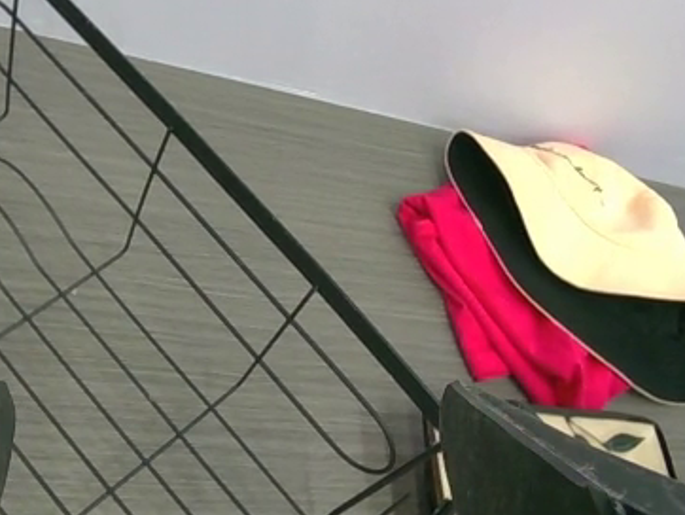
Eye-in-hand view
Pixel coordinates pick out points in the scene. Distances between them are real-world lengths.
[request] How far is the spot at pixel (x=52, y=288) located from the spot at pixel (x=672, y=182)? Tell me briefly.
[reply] They're about 679 mm apart.
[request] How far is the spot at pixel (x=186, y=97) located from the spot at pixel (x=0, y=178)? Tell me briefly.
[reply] They're about 175 mm apart.
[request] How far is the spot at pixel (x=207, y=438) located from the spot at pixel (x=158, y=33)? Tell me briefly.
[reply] They're about 325 mm apart.
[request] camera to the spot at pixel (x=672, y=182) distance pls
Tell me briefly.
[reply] Roughly 863 mm.
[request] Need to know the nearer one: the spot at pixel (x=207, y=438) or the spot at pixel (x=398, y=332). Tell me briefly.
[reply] The spot at pixel (x=207, y=438), it seems.
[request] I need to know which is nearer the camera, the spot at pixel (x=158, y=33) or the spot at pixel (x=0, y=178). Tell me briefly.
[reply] The spot at pixel (x=0, y=178), by the look of it.
